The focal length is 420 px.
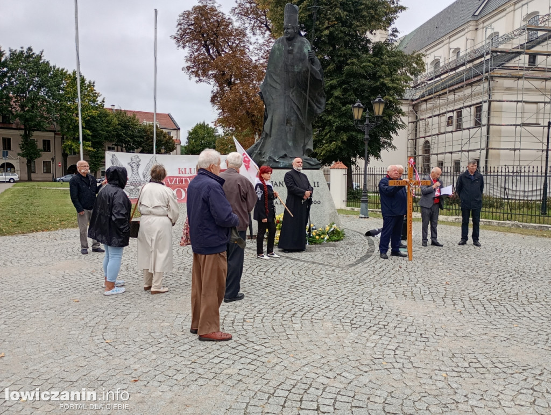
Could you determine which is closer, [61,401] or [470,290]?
[61,401]

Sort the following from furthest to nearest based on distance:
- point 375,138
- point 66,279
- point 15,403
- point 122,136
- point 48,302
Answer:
point 122,136, point 375,138, point 66,279, point 48,302, point 15,403

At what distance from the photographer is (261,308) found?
193 inches

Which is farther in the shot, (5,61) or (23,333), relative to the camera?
(5,61)

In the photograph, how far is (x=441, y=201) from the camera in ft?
32.0

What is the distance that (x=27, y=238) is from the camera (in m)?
10.3

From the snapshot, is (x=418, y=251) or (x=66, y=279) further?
(x=418, y=251)

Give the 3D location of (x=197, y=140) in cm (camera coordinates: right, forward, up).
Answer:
(-1454, 7838, 1248)

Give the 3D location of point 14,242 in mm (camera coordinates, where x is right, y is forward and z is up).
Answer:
(-6022, 9680, -808)

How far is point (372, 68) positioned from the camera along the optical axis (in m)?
23.7

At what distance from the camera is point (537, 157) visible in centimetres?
2812

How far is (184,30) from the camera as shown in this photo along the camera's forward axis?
2923cm

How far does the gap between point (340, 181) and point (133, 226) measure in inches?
614

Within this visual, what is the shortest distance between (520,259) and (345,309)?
516cm

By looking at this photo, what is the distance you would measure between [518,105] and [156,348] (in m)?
32.3

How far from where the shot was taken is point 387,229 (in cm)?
810

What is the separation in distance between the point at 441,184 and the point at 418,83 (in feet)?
106

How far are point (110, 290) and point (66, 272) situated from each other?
5.68 ft

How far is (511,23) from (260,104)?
73.0 feet

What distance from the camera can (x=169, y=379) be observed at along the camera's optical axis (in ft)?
10.6

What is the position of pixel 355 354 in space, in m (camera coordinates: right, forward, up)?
(0.71, 3.70, -1.30)

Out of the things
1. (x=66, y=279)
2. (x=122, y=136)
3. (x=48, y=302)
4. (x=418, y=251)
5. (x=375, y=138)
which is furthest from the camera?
(x=122, y=136)

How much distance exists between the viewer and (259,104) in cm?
2667
